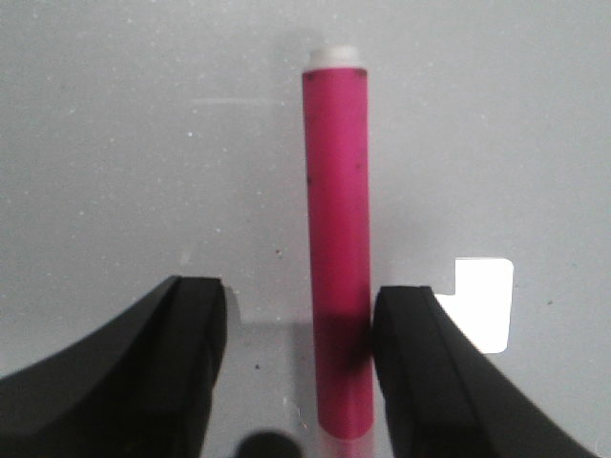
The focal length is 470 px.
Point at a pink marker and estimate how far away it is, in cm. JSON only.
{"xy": [334, 75], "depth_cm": 10.7}
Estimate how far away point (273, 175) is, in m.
0.125
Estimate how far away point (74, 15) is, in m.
0.115
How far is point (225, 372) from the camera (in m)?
0.133
